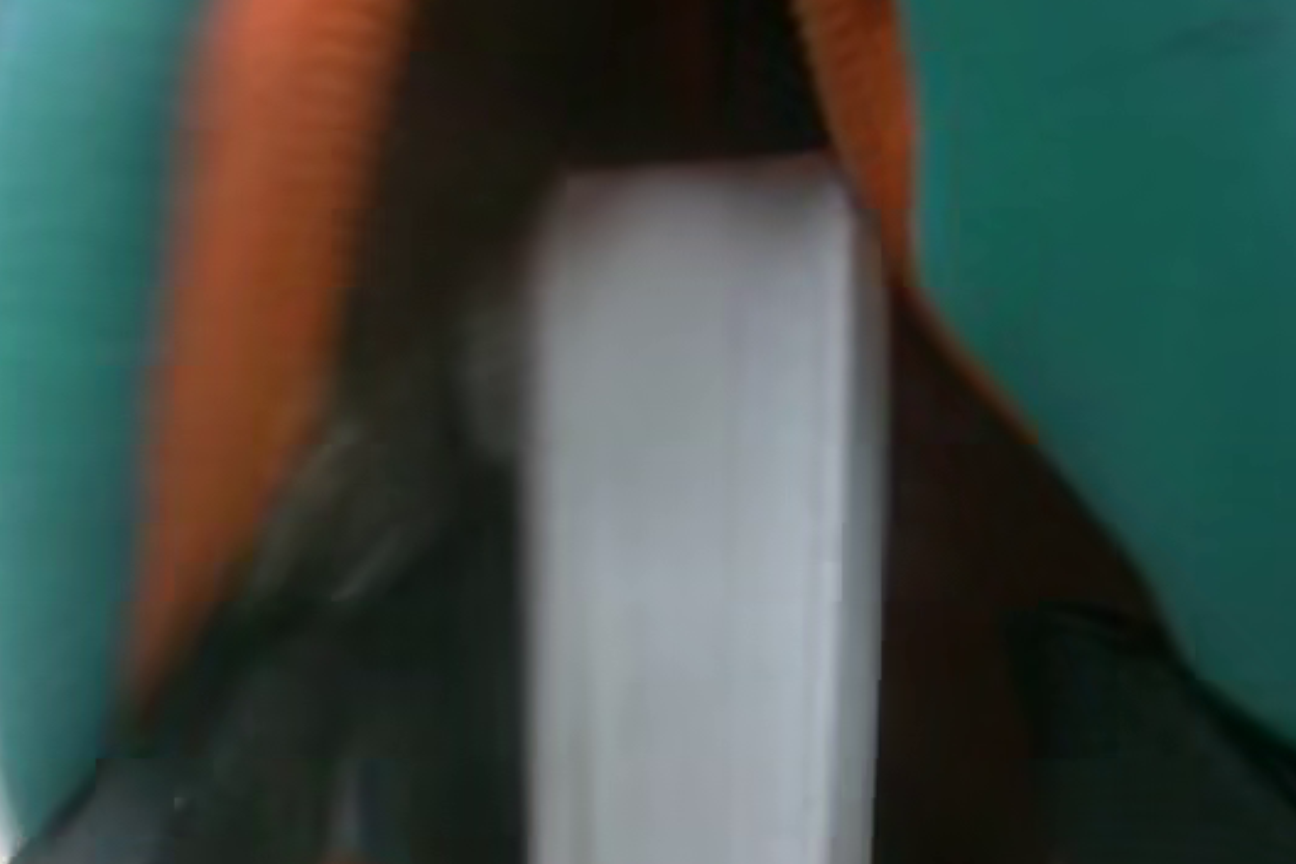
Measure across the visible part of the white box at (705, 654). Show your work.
True span ≈ 3.0 cm
Endpoints: (529, 653), (878, 656)
Span in the image = √((878 - 529)² + (656 - 653)²) = 349 px
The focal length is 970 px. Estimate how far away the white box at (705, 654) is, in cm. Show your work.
Depth = focal length · true span / span in the image = 970 · 3.0 / 349 = 8.3 cm
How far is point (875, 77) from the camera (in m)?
0.067
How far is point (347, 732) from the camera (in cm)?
9.3
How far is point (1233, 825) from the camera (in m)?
0.063
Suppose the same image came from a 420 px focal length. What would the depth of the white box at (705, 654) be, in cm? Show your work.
Depth = focal length · true span / span in the image = 420 · 3.0 / 349 = 3.6 cm
